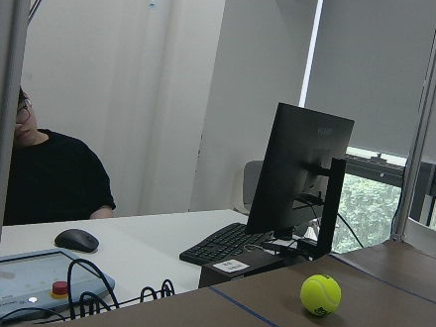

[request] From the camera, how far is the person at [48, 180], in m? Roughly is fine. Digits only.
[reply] 1.6
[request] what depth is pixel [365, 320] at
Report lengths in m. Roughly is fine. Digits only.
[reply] 0.8
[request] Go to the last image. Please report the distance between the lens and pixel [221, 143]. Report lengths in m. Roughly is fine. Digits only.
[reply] 2.6
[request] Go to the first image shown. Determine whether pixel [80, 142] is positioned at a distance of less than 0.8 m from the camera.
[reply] no
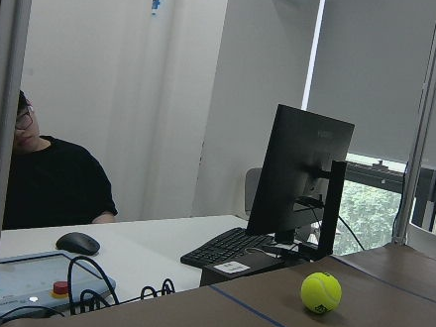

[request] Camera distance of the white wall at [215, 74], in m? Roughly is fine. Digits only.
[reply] 2.4
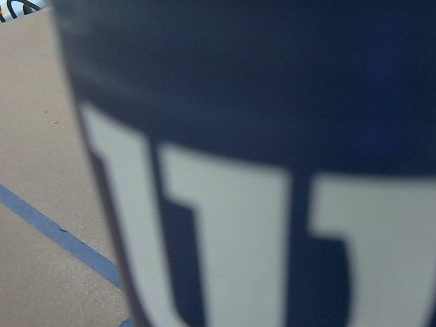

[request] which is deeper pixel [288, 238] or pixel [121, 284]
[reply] pixel [121, 284]
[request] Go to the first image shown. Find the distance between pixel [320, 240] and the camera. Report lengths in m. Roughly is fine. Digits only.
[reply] 1.2
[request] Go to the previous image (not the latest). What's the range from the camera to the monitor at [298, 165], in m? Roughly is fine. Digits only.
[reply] 1.2
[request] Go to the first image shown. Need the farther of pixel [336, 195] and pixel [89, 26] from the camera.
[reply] pixel [89, 26]
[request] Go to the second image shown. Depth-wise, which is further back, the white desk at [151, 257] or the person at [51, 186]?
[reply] person
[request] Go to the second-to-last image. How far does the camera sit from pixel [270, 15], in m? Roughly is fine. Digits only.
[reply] 2.7
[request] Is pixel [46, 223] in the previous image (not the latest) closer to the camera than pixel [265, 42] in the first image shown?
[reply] yes
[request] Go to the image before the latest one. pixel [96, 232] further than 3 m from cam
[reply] no
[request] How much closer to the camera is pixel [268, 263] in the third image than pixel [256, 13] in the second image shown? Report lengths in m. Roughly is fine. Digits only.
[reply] 2.5
